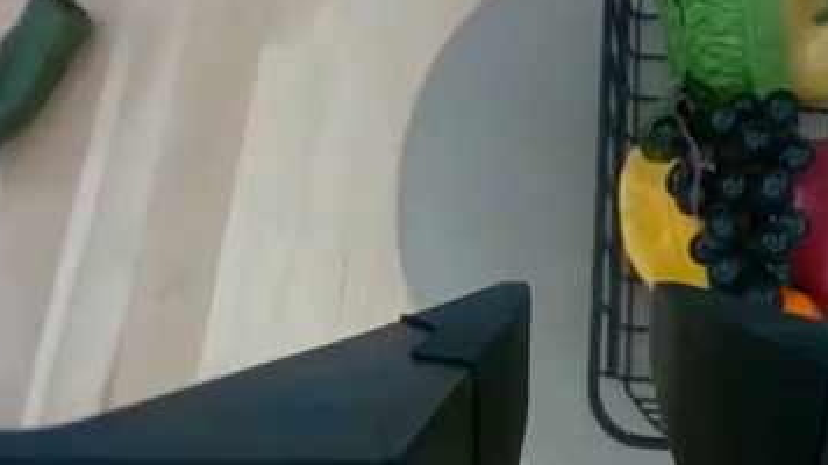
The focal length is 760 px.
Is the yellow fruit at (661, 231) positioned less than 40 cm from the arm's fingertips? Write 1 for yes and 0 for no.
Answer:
1
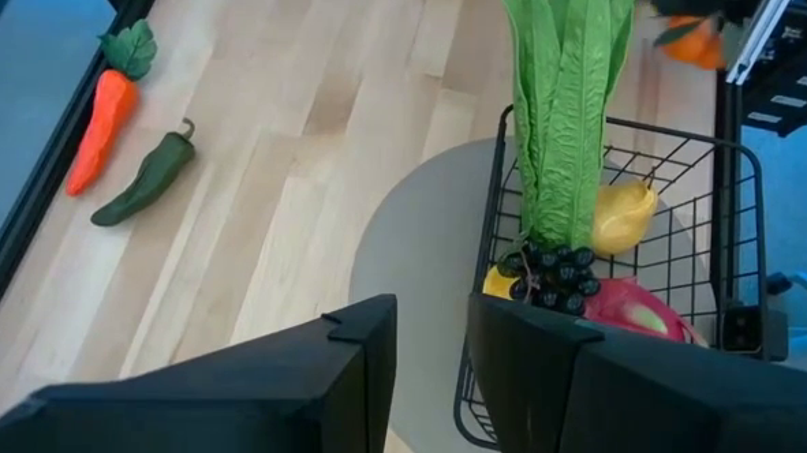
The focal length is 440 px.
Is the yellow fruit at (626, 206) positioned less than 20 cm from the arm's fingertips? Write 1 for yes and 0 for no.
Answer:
0
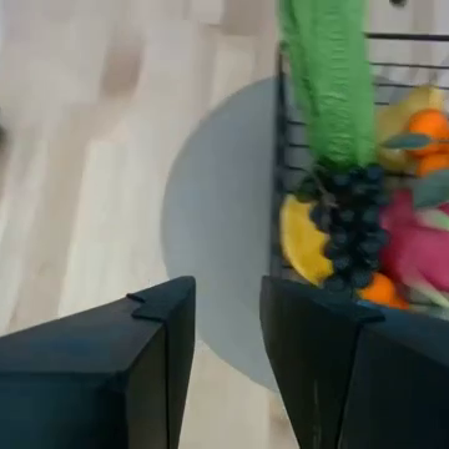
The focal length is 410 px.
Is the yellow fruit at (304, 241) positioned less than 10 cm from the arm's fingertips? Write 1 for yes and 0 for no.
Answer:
0
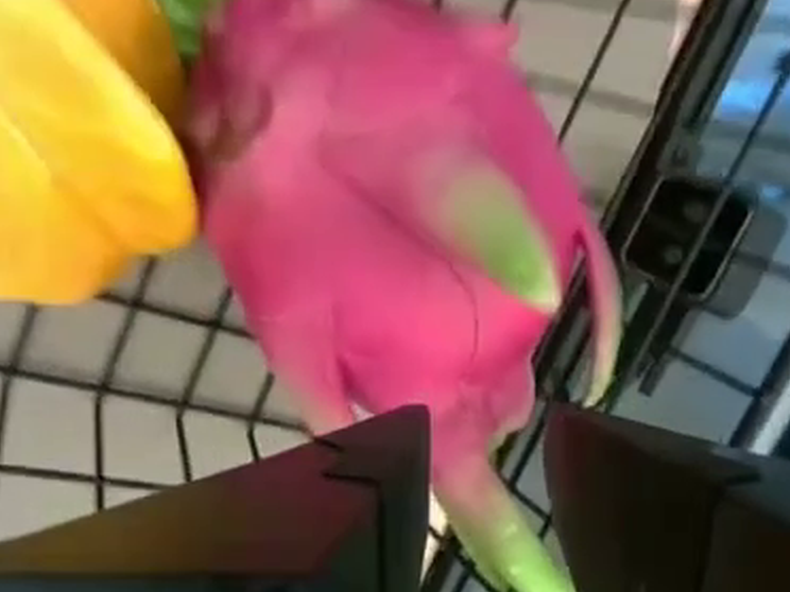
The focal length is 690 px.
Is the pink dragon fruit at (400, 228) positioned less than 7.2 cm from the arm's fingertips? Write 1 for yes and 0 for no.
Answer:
1
